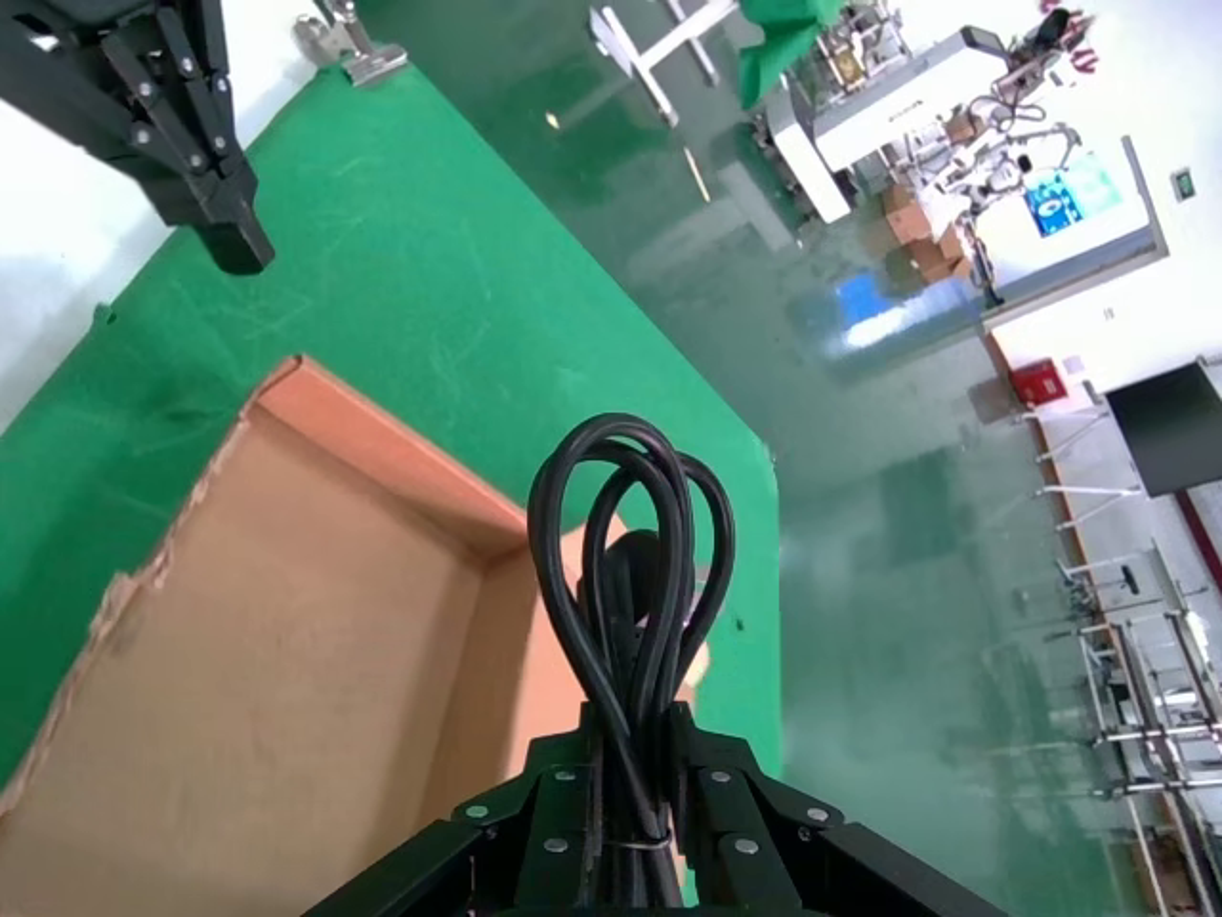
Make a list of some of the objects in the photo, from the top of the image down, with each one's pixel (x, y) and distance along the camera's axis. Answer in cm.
metal clamp: [338, 37], 54.2 cm
brown cardboard box: [963, 127], 489.9 cm
metal rack: [915, 159], 533.5 cm
brown cardboard box: [904, 213], 553.2 cm
green cloth: [413, 262], 52.1 cm
brown cardboard box: [936, 262], 579.0 cm
red box: [1037, 384], 616.5 cm
black monitor: [1171, 423], 528.9 cm
open cardboard box: [340, 639], 37.8 cm
metal rack: [1156, 698], 426.2 cm

